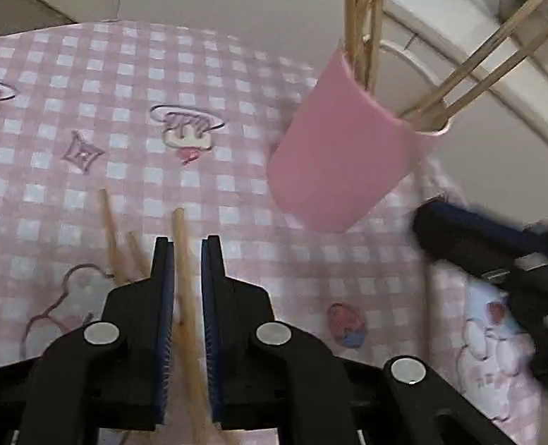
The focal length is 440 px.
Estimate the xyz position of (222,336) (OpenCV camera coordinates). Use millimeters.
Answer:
(-10, 23, 85)

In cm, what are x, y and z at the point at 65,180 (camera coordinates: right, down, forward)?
(-12.3, -2.3, 23.8)

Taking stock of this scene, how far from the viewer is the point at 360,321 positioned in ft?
0.91

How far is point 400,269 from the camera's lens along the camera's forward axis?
313 mm

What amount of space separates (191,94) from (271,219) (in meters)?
0.12

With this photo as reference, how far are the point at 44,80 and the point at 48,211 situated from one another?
4.26 inches

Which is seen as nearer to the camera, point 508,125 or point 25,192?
point 25,192

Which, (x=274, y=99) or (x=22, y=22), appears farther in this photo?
(x=22, y=22)

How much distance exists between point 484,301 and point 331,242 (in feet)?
0.50

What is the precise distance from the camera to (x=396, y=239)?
1.073 feet

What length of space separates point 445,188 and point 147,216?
0.27 m

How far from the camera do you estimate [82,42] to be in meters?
0.30

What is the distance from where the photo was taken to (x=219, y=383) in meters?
0.08

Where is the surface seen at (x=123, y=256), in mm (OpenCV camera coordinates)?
(-82, 20, 233)

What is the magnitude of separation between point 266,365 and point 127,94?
263 millimetres

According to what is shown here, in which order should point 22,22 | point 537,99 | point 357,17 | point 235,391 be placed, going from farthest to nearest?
1. point 22,22
2. point 537,99
3. point 357,17
4. point 235,391

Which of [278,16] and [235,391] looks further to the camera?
[278,16]

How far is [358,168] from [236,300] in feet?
0.54

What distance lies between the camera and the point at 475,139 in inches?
19.44

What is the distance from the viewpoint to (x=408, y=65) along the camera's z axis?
0.26 metres

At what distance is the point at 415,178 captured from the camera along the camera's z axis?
1.225ft

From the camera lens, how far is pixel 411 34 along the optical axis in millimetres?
441

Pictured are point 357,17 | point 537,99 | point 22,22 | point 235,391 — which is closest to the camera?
point 235,391
